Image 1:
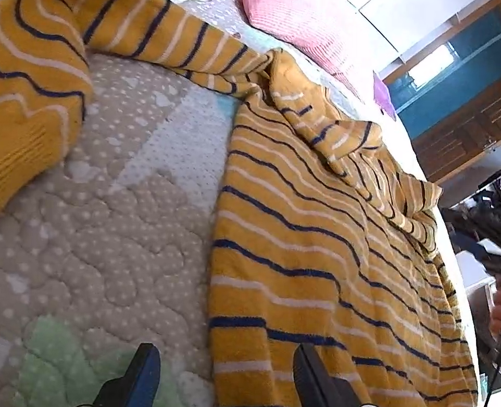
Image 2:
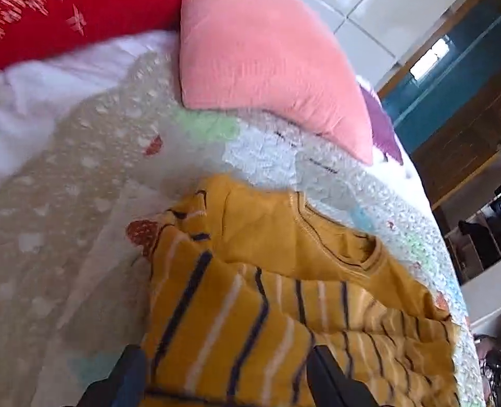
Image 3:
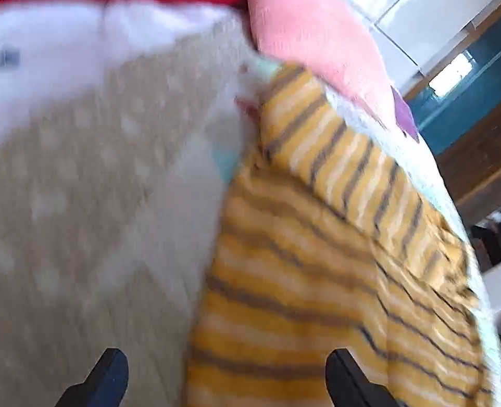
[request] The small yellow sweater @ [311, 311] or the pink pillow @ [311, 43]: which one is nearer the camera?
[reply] small yellow sweater
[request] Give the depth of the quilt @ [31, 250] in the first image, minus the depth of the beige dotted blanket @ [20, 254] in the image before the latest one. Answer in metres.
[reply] -0.063
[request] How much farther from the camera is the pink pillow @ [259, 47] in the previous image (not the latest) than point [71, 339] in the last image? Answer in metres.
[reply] 0.286
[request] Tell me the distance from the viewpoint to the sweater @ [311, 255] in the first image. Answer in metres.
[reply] 0.195
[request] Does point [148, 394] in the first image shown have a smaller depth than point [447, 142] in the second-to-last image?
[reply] yes
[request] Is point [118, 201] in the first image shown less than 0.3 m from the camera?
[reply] yes
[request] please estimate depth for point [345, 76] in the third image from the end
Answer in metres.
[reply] 0.685
